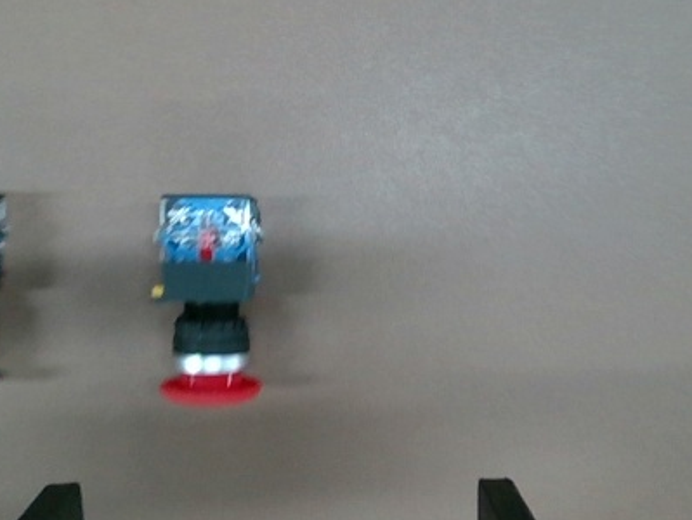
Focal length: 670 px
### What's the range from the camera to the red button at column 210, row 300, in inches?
I'd estimate 9.9 inches.

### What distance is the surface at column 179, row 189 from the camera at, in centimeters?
Maybe 27.4 centimeters.

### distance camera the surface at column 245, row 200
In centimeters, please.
About 25.4 centimeters.

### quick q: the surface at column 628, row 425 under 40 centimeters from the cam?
Yes.

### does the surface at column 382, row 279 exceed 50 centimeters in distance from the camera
No.

